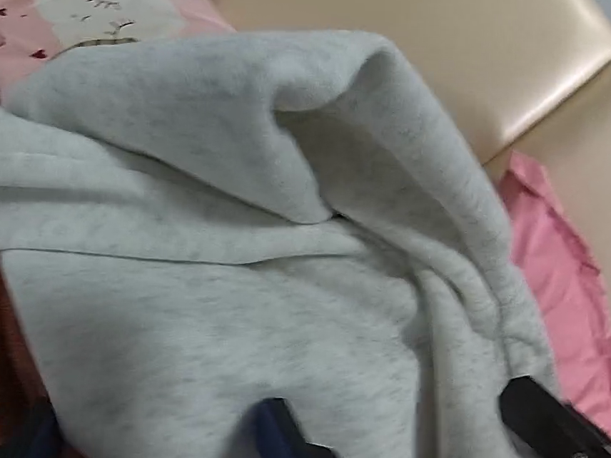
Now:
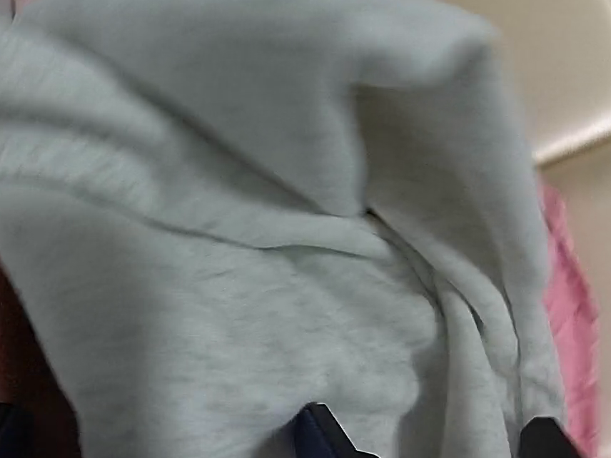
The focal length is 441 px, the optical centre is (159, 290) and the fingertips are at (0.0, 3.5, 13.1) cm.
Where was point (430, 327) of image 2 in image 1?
[410, 304]
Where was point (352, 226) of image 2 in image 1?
[322, 230]
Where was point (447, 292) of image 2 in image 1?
[421, 270]
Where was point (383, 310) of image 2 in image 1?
[366, 297]
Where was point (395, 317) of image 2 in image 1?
[378, 300]
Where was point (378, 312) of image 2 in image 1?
[362, 299]
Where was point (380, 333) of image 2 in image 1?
[367, 316]
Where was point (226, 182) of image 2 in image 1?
[203, 216]
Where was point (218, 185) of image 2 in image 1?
[197, 220]
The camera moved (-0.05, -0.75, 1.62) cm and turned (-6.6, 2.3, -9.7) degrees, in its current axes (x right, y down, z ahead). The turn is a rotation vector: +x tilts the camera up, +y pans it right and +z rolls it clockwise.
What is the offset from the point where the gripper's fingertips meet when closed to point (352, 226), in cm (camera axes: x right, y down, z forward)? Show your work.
Match in image 1: (322, 230)
Lens distortion: too large to triangulate
Depth by eye ≈ 12.0 cm
Right of the camera ≈ 5.7 cm
Down from the camera ≈ -1.9 cm
From the fingertips = (right, down, depth) − fingertips = (5.7, -1.9, 12.0) − (0.0, 3.5, 13.1) = (5.7, -5.4, -1.1) cm
Is that point where the fingertips would close? no
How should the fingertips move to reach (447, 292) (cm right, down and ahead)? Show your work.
Match in image 1: (421, 270)
Lens distortion: too large to triangulate
Depth by eye ≈ 12.0 cm
Right of the camera ≈ 9.3 cm
Down from the camera ≈ 0.1 cm
From the fingertips = (right, down, depth) − fingertips = (9.3, 0.1, 12.0) − (0.0, 3.5, 13.1) = (9.3, -3.4, -1.1) cm
Is that point where the fingertips would close? no
